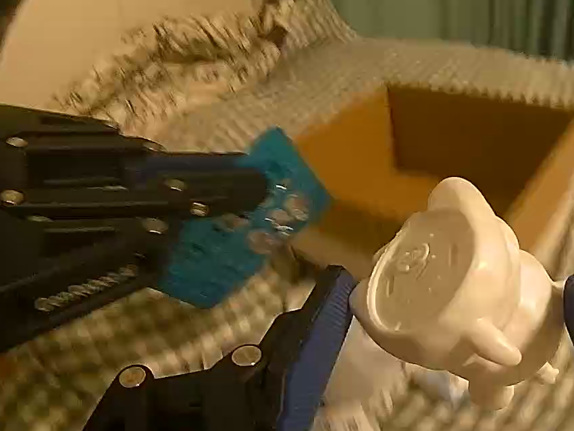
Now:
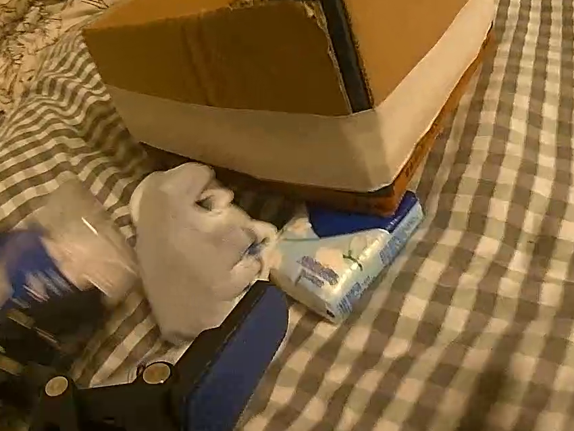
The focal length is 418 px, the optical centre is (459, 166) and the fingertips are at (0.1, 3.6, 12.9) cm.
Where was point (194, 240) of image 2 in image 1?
[362, 356]
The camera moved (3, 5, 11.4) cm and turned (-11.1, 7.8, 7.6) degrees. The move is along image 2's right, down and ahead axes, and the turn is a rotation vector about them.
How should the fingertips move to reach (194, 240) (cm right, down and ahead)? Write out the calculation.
In image 1: (362, 356)
Lens distortion: too large to triangulate
Depth by eye ≈ 15.1 cm
Right of the camera ≈ -11.3 cm
Down from the camera ≈ 3.1 cm
From the fingertips = (right, down, depth) − fingertips = (-11.3, 3.1, 15.1) − (0.1, 3.6, 12.9) = (-11.4, -0.5, 2.2) cm
If I closed now, would that point be between the fingertips? no
